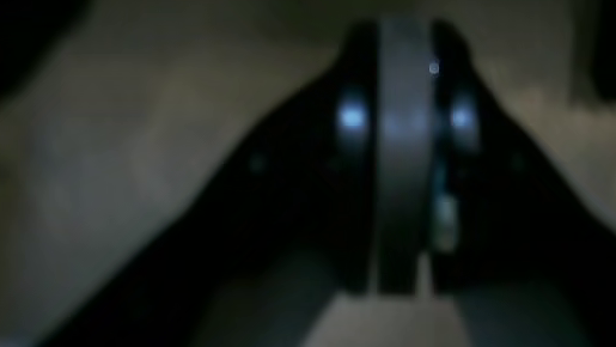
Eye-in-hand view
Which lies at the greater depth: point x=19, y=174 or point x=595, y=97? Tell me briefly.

Farther: point x=19, y=174

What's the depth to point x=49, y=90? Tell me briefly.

Maybe 88.8 centimeters.

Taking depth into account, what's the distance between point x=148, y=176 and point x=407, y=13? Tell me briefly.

~44.1 centimeters

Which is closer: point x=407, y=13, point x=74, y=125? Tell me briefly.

Point x=407, y=13 is closer to the camera.

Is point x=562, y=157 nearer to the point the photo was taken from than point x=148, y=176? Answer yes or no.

Yes.

